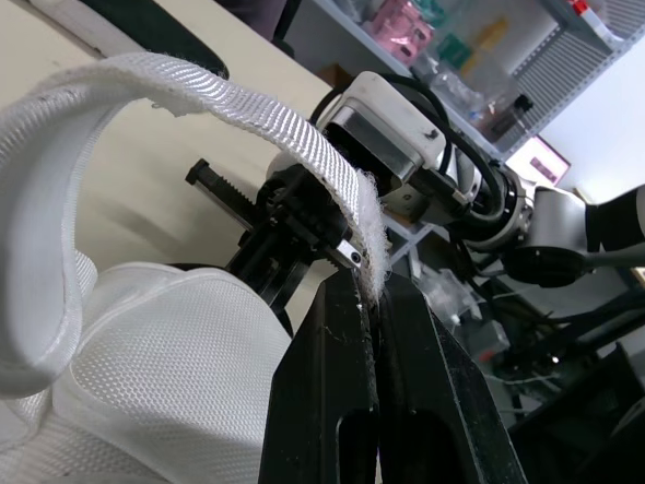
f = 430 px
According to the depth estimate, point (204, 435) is 10.4cm from the camera.
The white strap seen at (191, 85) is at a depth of 6.3cm.
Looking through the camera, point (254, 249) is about 21.1cm away.
